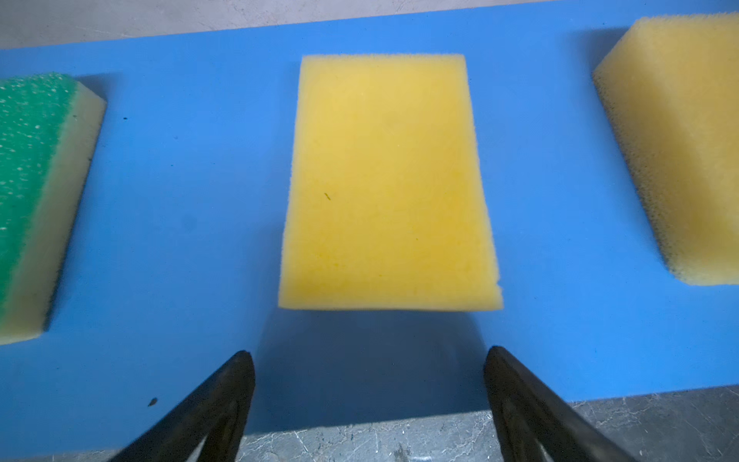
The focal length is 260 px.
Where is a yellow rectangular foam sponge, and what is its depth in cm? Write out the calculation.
Pixel: (388, 184)
Edges: (390, 309), (393, 55)
Apparent size = sqrt((393 - 390)**2 + (309 - 55)**2) = 254 px
Physical size ~ 9.7 cm
Depth = focal length * physical size / apparent size = 260 * 9.7 / 254 = 9.9 cm
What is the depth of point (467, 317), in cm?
10.5
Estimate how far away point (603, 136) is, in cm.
13.2
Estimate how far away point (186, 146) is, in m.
0.14
